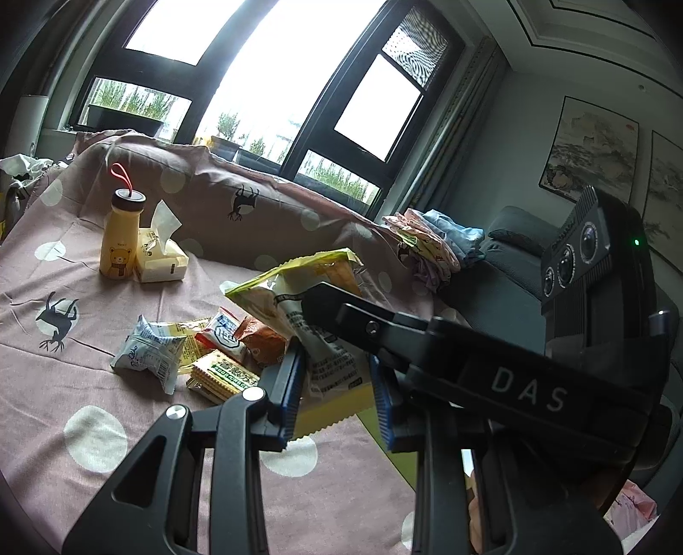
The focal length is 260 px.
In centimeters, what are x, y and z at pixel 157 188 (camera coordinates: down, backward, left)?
(-21.0, -46.6, 42.7)

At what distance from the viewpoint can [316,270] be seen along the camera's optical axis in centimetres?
13.0

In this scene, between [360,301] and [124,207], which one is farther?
[124,207]

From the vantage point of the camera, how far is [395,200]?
5.253 ft

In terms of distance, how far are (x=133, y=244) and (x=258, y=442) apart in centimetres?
41.1

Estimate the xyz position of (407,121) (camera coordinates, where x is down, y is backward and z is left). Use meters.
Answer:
(-1.030, -1.448, -0.419)

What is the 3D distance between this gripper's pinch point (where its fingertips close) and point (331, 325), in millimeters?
32

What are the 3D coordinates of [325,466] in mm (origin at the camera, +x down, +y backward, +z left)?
(201, -228, 18)

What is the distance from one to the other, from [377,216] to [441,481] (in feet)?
5.716

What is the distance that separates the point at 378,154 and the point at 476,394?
1671 millimetres

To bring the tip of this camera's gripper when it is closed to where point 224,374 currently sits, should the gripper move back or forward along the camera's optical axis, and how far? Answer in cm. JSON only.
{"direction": "forward", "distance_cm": 12.7}

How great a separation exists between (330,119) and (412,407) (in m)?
1.434

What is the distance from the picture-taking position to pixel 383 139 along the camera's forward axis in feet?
4.783

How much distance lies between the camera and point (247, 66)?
893 mm

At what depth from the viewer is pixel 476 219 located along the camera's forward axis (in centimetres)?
143.5

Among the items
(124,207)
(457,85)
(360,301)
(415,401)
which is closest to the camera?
(415,401)

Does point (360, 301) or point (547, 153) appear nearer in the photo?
point (360, 301)

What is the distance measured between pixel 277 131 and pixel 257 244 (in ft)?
2.912

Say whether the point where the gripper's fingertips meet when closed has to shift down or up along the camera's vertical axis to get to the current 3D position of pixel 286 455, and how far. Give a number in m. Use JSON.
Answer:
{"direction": "down", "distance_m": 0.149}

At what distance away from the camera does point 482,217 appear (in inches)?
55.27

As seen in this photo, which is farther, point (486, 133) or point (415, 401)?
point (486, 133)

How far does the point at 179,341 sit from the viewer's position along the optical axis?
250 mm

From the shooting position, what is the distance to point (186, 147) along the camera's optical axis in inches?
20.93

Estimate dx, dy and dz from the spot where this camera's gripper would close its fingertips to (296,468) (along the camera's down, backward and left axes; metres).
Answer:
(0.157, -0.081, 0.047)

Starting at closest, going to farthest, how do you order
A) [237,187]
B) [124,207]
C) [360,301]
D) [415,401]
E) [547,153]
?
[415,401], [360,301], [124,207], [237,187], [547,153]

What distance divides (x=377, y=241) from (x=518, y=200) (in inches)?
41.06

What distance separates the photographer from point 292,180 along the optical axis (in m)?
1.299
